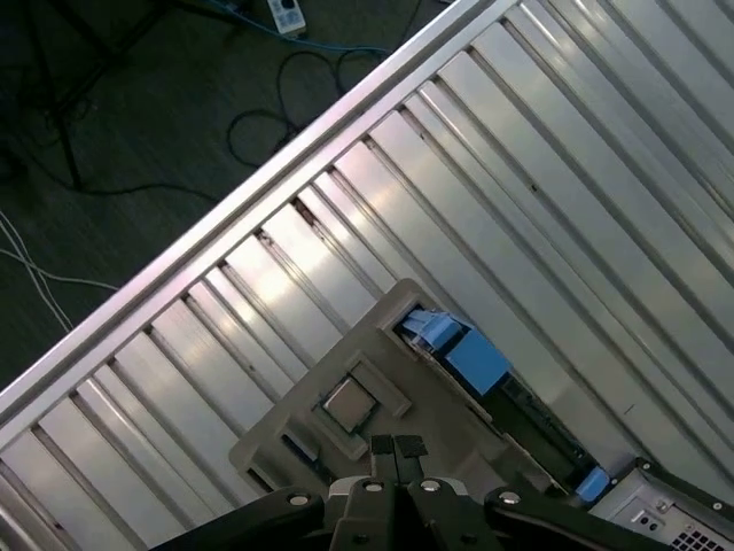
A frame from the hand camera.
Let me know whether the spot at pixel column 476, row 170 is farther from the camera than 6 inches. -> yes
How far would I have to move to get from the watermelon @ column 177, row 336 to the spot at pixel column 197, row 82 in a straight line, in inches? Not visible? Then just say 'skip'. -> skip
